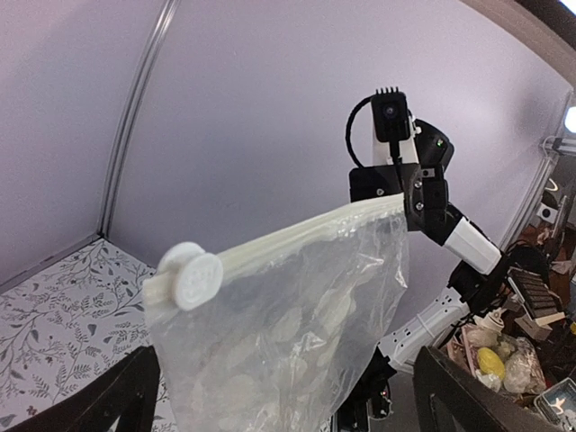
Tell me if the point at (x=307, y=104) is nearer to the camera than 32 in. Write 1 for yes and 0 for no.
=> 1
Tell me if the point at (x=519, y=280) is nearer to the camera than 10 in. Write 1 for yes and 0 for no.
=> 0
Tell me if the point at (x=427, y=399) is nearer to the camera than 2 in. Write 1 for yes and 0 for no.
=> 0
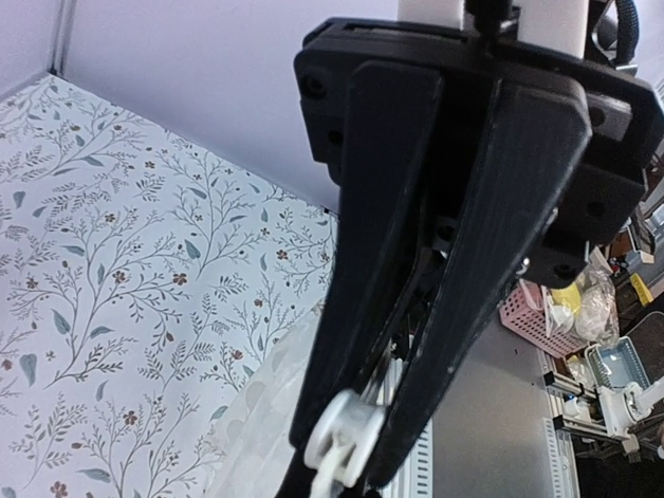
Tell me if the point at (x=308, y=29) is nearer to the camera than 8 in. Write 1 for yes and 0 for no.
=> 0
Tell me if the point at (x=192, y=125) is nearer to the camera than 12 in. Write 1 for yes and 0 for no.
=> 0
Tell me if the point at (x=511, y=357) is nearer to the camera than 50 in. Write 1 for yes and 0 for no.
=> 1
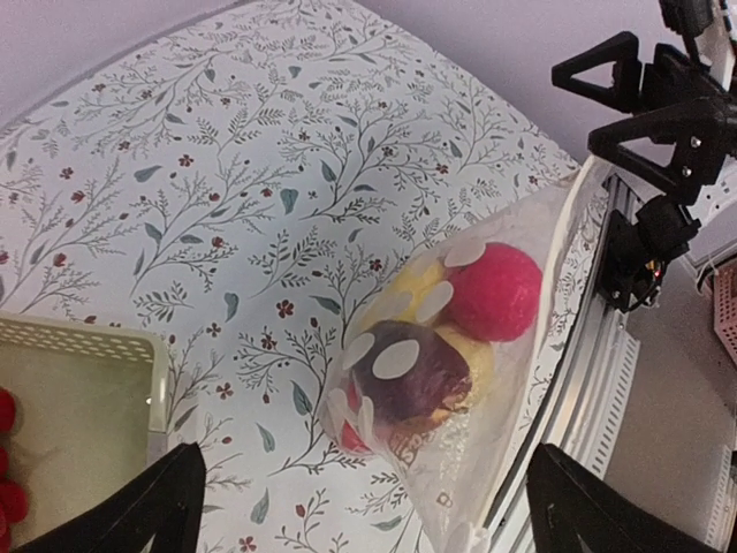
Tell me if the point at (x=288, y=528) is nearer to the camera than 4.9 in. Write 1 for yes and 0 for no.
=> 0
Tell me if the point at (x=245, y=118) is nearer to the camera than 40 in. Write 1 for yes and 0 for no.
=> 1
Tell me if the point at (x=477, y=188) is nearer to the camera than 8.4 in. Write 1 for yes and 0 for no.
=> 0
